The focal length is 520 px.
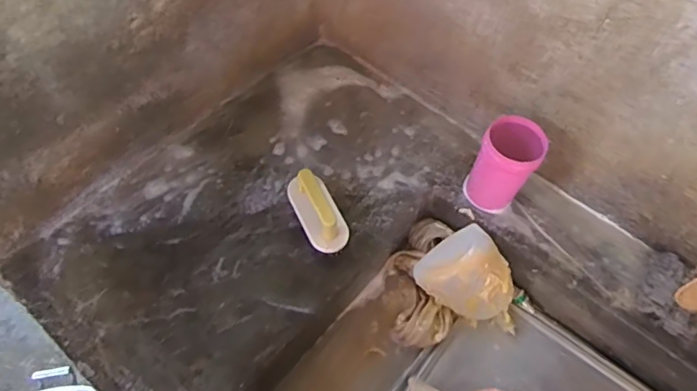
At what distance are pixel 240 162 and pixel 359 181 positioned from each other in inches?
7.76

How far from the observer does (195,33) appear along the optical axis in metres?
0.76

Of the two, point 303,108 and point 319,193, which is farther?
point 303,108

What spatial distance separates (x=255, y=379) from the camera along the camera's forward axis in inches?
26.92

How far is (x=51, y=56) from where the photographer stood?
60.4 centimetres

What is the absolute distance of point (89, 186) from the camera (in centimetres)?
77.3

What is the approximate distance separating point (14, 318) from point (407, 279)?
1125mm

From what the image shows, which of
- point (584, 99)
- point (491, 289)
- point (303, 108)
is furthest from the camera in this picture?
point (303, 108)

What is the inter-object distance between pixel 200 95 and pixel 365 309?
0.45 m

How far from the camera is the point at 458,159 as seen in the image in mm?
875

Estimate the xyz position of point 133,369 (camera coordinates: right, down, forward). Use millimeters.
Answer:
(-276, 223, 664)

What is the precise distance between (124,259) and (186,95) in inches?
10.74

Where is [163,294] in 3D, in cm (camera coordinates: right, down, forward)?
(-25.8, 13.8, 72.2)

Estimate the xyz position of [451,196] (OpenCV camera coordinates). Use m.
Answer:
(0.166, 0.002, 0.838)

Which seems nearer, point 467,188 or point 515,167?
point 515,167

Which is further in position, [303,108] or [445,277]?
[303,108]

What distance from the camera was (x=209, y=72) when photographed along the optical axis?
0.84 metres

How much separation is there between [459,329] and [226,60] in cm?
57.8

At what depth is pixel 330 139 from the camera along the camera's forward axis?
883 mm

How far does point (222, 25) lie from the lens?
0.80m

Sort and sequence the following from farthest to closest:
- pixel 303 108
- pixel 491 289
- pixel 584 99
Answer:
pixel 303 108
pixel 491 289
pixel 584 99

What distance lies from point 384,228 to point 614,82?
1.231 feet

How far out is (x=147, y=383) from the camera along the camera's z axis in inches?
25.85
